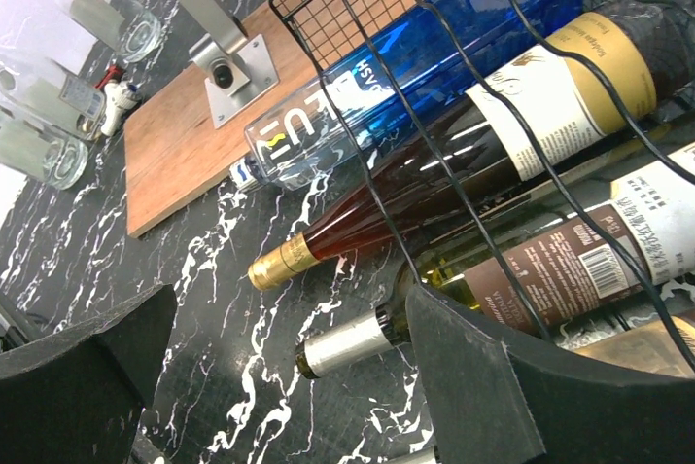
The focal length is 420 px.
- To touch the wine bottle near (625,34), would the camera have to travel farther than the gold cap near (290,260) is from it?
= no
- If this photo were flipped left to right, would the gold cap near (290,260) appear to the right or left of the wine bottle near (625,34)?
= right
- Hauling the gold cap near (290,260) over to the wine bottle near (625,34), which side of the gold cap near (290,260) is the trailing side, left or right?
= left
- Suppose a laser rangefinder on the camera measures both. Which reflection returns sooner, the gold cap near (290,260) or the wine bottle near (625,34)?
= the wine bottle
